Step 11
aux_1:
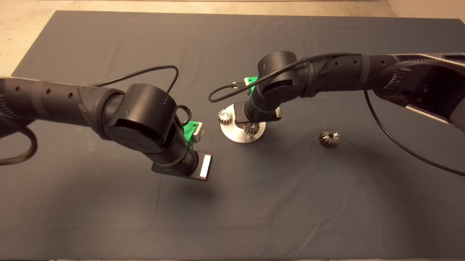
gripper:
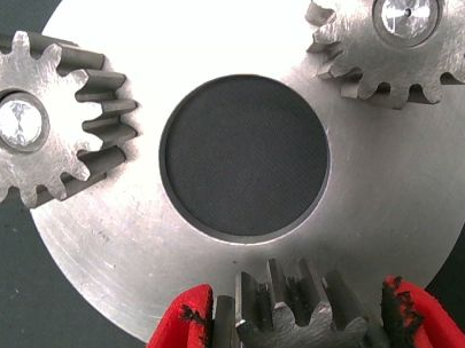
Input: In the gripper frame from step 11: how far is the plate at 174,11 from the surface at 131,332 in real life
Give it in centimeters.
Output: 10.1 cm or so.
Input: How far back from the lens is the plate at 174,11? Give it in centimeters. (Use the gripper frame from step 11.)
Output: Looks like 12.4 cm.
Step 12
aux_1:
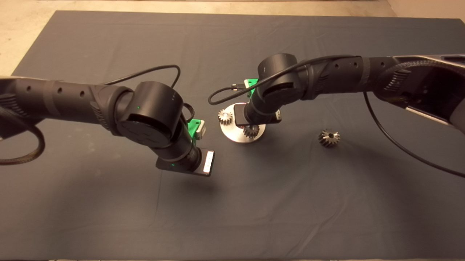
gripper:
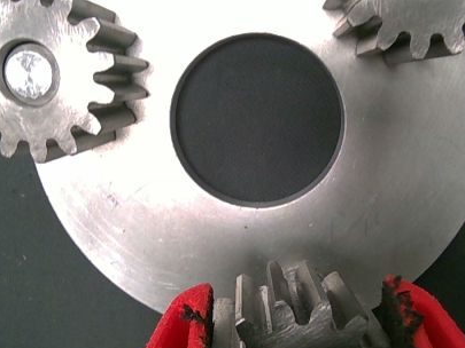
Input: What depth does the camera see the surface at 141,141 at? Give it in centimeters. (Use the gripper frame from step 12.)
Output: Estimated at 13.3 cm.
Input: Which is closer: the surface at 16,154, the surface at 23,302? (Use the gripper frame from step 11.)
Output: The surface at 16,154 is nearer.
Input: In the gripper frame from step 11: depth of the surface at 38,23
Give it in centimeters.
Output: 13.5 cm or so.
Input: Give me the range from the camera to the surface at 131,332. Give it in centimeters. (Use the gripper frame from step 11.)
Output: It's roughly 14.5 cm from the lens.
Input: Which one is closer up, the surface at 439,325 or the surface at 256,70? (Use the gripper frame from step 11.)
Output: The surface at 439,325 is closer to the camera.
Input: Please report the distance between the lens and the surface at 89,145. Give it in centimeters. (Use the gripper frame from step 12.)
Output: 11.5 cm, roughly.
